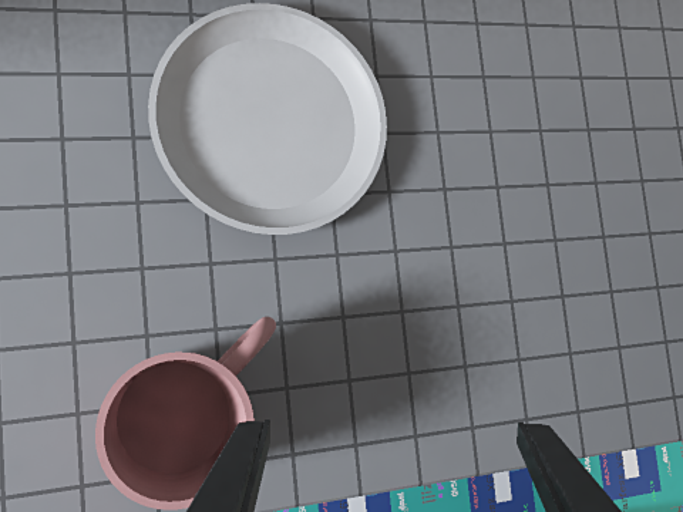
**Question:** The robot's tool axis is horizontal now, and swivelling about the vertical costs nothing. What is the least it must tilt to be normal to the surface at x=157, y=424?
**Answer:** 90 degrees

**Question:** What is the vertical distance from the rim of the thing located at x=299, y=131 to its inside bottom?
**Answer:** 12 mm

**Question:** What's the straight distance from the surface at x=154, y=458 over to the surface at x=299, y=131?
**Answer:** 223 mm

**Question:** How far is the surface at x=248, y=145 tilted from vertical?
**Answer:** 90 degrees

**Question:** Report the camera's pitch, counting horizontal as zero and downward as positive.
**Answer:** 74 degrees

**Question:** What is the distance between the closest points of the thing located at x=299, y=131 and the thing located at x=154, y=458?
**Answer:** 56 mm

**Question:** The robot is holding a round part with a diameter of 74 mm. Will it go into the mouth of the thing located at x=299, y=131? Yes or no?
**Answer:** yes

